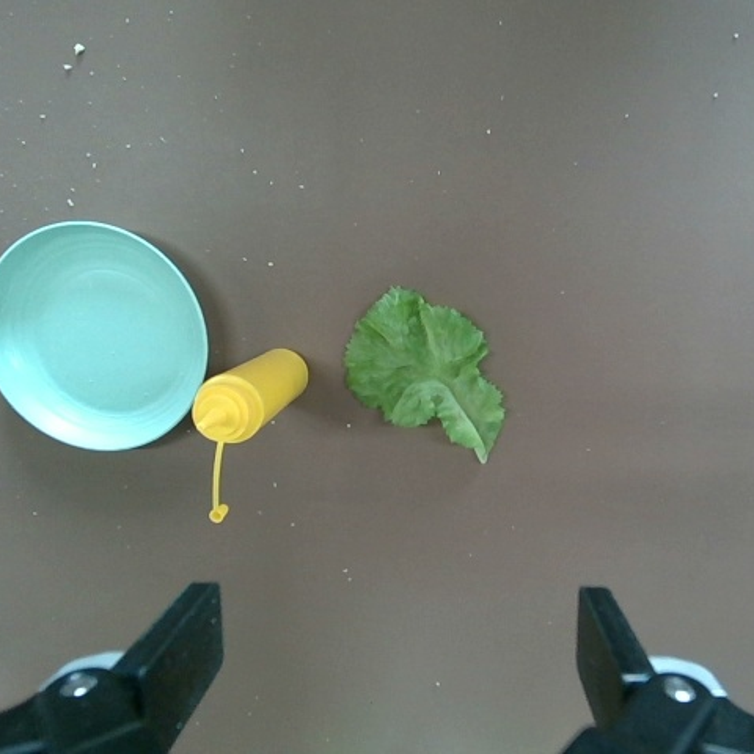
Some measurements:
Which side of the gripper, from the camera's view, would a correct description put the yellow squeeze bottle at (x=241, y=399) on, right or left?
left
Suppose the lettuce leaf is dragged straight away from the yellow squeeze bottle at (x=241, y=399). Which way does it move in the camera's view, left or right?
right
